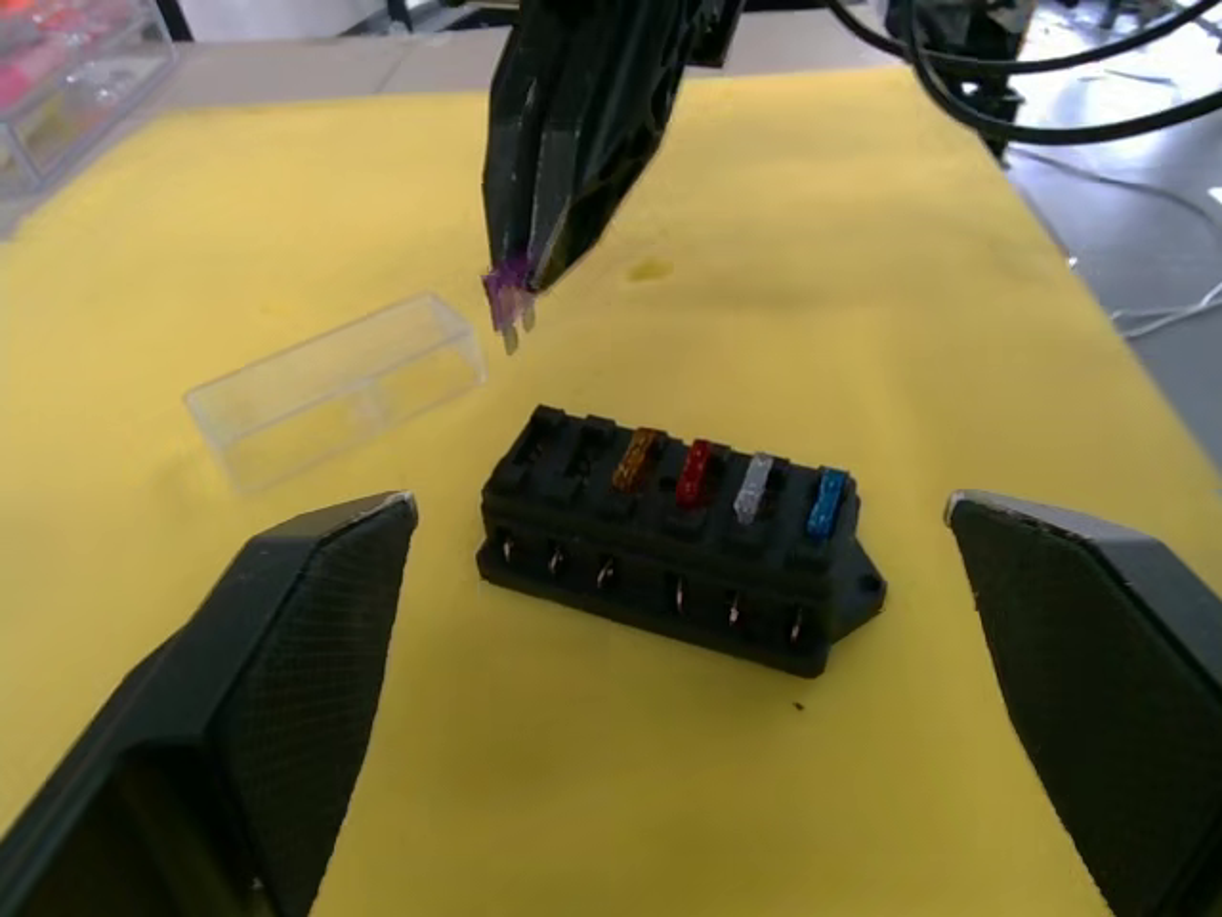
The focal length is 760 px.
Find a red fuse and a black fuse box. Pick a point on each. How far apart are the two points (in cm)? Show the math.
Red fuse: pixel (690, 491), depth: about 18.7 cm
Black fuse box: pixel (617, 524), depth: about 18.9 cm
Difference in the image plane: about 2.0 cm
Depth difference = 18.9 - 18.7 = 0.2 cm
Straight-line distance = sqrt(difference in the image plane^2 + depth difference^2) = sqrt(2.0^2 + 0.2^2) = 2.0 cm
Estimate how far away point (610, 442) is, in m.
0.208
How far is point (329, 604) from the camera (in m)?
0.074
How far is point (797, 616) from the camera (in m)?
0.179
